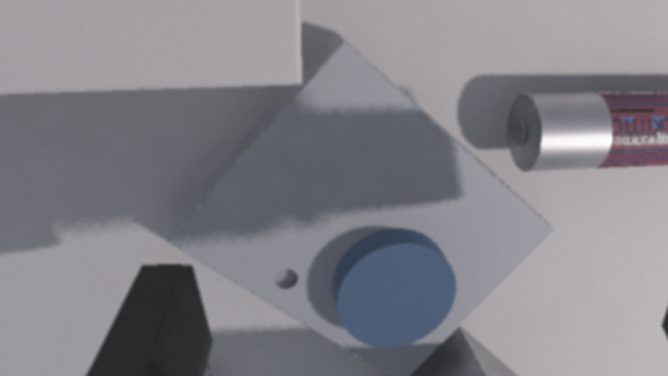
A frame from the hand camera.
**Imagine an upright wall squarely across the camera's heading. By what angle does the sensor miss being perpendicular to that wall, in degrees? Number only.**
26

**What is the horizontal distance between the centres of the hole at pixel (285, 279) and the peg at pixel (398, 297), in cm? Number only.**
2.9

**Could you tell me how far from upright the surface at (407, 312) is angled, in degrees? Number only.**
90

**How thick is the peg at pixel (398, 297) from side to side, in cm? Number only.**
3.3

